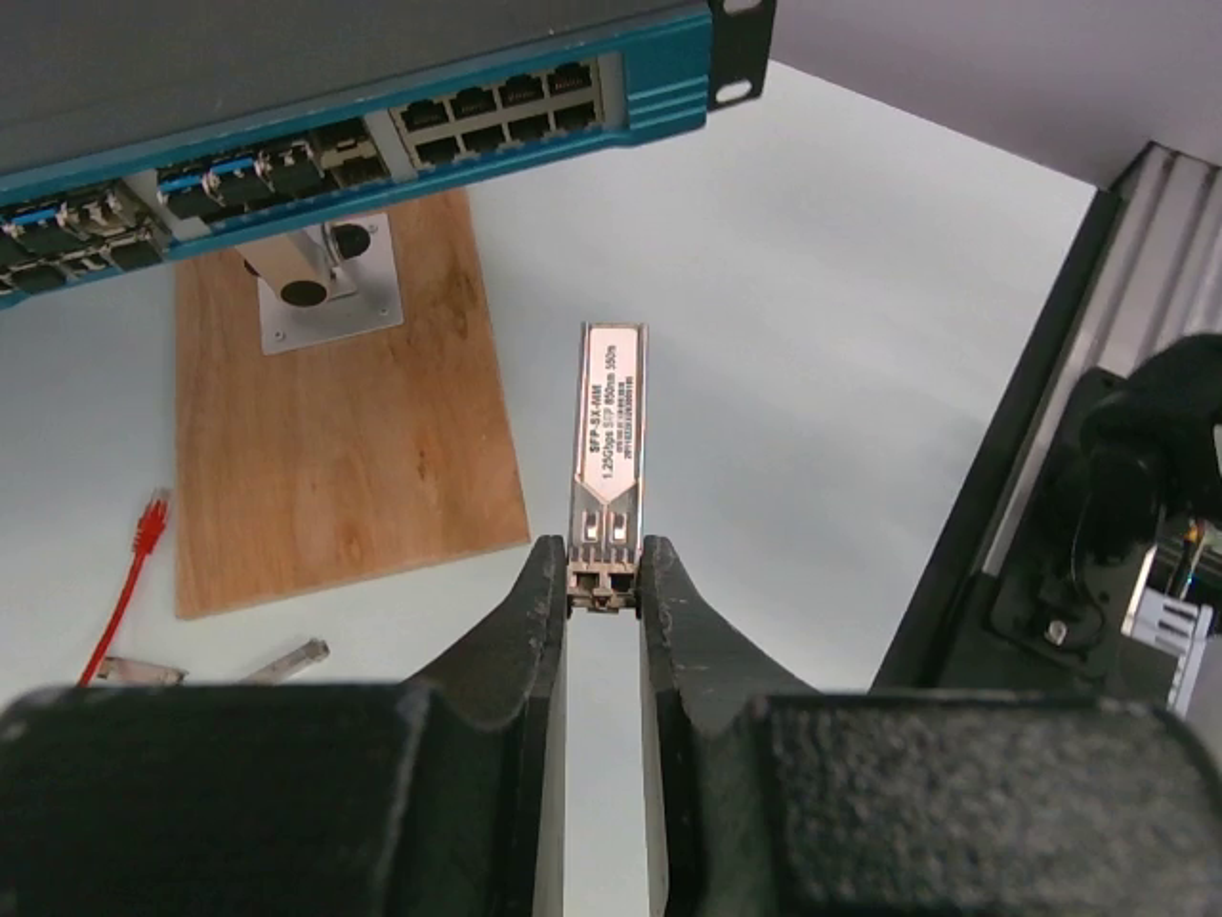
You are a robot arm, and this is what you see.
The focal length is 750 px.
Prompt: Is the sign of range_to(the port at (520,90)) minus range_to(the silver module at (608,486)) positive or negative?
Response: positive

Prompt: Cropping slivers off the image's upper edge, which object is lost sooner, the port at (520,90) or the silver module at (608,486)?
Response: the port

